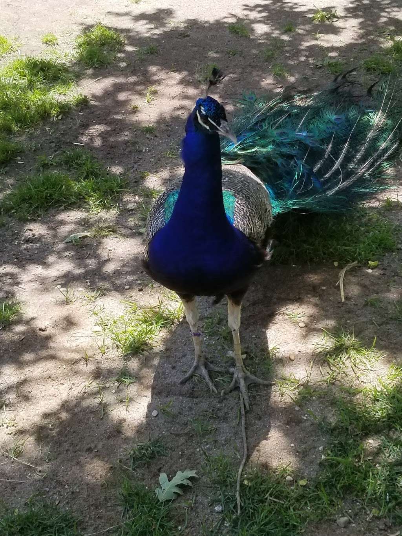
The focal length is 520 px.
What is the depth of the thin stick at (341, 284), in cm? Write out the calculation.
Edges: (355, 260), (341, 301)
Physical span ≈ 27.4 cm
Apparent span = √((355 − 341)² + (301 − 260)²) = 43 px
Distance from the camera = focal length × physical span ÷ apparent span = 520 × 27.4 ÷ 43 = 331.3 cm
